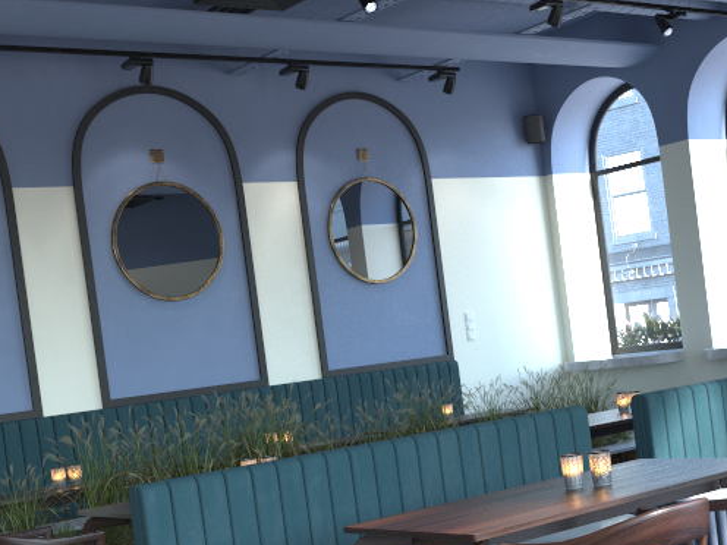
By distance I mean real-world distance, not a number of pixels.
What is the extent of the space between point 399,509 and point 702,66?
613 centimetres

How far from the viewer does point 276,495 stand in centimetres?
491

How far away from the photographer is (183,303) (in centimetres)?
955

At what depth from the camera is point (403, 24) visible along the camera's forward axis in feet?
35.1

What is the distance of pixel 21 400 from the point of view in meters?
8.81

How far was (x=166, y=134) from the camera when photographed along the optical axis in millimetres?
9647

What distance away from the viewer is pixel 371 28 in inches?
349

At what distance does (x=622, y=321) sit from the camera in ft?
38.3

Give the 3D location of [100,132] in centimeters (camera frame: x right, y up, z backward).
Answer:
(-181, 96, -937)

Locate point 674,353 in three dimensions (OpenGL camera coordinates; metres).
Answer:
(2.53, -0.66, -10.39)

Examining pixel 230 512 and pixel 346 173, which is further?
pixel 346 173

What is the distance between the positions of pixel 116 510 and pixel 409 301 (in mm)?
5109

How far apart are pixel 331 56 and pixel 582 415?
17.7 feet

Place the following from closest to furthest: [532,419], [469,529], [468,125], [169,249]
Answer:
[469,529]
[532,419]
[169,249]
[468,125]

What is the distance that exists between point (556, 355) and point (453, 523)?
767 centimetres

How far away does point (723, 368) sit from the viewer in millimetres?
10107

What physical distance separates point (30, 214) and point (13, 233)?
185 mm

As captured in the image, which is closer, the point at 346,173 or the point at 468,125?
the point at 346,173

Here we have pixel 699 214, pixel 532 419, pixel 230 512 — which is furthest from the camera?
pixel 699 214

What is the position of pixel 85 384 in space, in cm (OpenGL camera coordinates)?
(-188, -77, -906)

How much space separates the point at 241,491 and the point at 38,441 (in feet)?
14.0

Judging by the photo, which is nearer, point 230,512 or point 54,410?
point 230,512

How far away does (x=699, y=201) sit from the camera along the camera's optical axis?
405 inches
